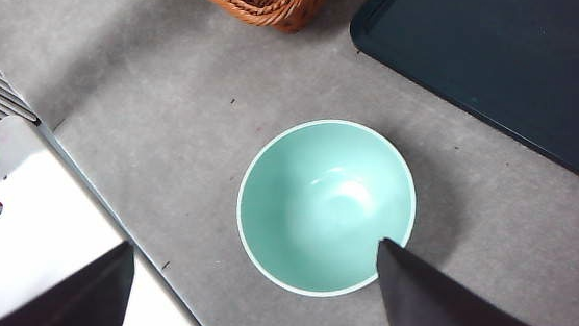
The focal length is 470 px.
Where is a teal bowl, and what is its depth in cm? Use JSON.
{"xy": [325, 205], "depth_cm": 36.0}
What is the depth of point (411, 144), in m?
0.360
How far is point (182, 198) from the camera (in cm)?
42.1
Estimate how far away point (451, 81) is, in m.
0.363
